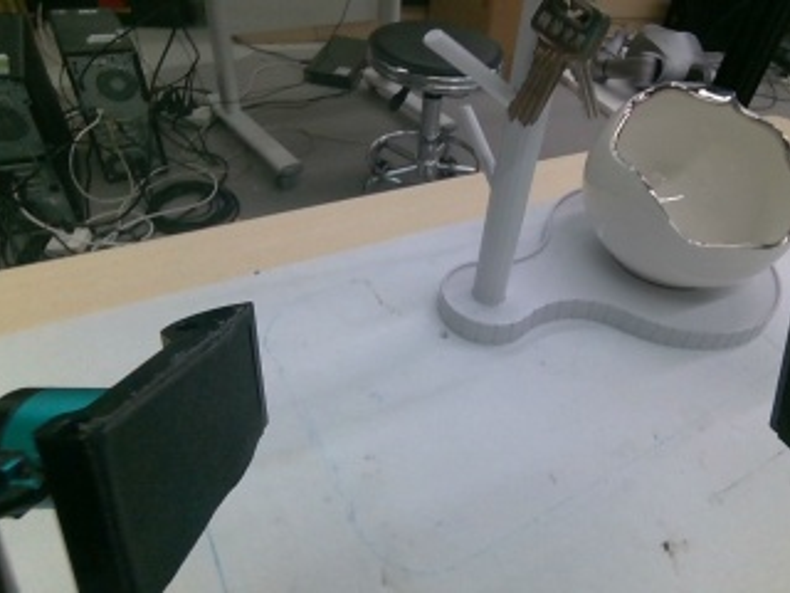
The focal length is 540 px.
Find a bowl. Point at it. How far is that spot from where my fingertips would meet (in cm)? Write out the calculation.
Where the fingertips would meet: at (510, 332), depth ≈ 11.4 cm
Bowl: at (697, 189), depth ≈ 37.8 cm
Ahead = object depth - fingertip depth = 37.8 - 11.4 = 26.4 cm
Right of the fingertips ≈ 15.5 cm
Down from the fingertips ≈ -8.3 cm
Straight-line distance = √(ahead² + right² + down²) = √(26.4² + 15.5² + (-8.3)²) = 31.7 cm
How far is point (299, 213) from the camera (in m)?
0.41
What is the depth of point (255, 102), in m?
1.83
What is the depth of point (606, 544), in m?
0.23
